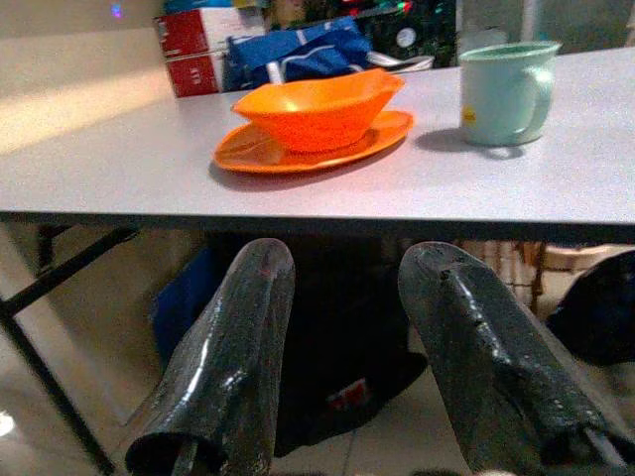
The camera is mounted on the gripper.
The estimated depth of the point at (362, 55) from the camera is 95.2 cm.
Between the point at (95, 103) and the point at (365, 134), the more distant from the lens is the point at (95, 103).
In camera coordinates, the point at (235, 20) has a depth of 111.3 cm.
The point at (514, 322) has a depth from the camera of 6.3 cm.
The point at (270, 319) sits 7.0 cm from the camera.
